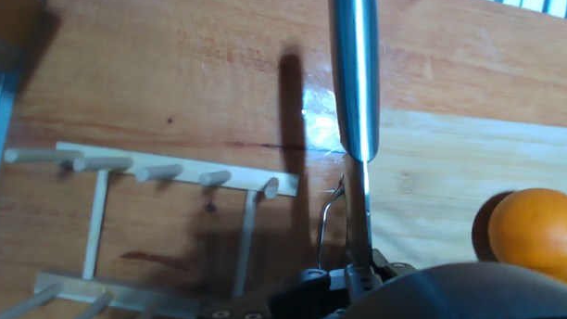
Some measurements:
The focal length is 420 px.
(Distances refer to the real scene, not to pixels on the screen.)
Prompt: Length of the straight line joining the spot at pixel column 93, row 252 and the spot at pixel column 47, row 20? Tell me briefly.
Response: It's about 21 centimetres.

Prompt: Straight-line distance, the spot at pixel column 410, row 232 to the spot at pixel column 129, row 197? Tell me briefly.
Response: The distance is about 26 centimetres.

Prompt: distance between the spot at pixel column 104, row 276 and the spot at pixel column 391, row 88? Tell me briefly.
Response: Around 31 centimetres, point to point.

